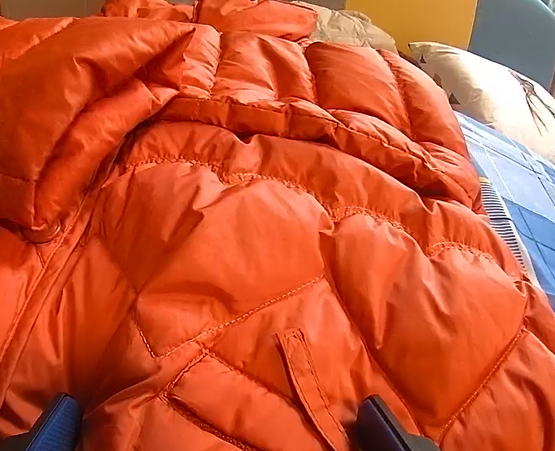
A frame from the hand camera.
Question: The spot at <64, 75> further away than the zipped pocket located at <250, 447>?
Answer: Yep.

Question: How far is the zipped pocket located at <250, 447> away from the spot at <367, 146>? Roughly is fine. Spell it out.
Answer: Fifteen centimetres.

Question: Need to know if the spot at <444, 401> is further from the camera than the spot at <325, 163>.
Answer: Nope.

